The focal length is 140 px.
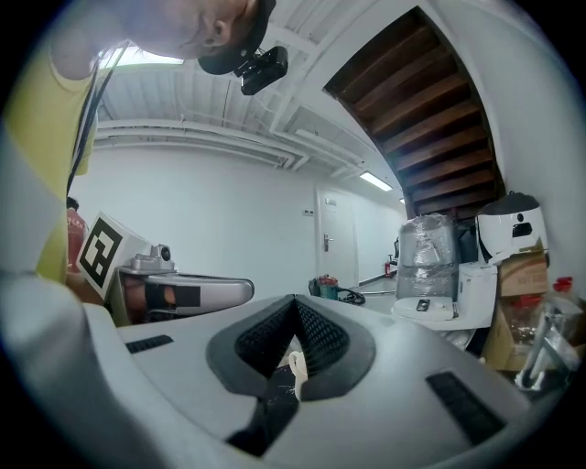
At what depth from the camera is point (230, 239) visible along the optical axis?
1763 mm

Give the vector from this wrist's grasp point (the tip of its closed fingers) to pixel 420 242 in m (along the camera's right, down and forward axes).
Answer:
(1.104, 0.051, 0.846)

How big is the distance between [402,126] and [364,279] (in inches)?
120.99

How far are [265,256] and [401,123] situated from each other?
7.803 feet

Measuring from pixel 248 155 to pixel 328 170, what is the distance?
172.1 cm

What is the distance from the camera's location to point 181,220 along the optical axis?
4.881 feet

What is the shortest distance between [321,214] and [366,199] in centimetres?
177.5

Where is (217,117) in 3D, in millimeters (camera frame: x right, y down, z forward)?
(-1064, -1556, 1444)

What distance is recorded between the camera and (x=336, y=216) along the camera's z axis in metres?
2.774

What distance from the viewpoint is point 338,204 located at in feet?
9.380

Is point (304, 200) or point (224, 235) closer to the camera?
point (224, 235)

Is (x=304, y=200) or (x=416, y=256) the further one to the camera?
(x=304, y=200)

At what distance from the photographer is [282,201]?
2.226 metres

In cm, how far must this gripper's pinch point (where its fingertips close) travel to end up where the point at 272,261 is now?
196.8

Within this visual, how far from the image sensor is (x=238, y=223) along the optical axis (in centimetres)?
184.5

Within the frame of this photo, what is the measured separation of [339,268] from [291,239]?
1.197 m

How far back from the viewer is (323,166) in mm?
2730

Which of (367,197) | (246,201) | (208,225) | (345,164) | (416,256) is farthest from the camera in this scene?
(367,197)

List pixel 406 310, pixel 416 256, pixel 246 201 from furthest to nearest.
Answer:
pixel 246 201 → pixel 416 256 → pixel 406 310

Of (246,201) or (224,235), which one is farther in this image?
(246,201)

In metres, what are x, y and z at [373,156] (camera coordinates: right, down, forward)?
(1.516, -1.431, 2.269)

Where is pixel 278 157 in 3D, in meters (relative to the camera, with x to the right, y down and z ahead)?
(-0.257, -1.197, 2.094)

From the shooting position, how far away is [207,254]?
62.75 inches

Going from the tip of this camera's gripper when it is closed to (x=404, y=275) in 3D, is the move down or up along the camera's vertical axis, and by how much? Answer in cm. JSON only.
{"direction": "down", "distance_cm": 36.3}

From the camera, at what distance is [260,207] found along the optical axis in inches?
79.94

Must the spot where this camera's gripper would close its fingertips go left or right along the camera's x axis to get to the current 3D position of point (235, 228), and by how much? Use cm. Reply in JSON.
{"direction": "left", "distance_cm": 80.4}

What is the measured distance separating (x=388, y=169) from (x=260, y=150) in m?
2.750
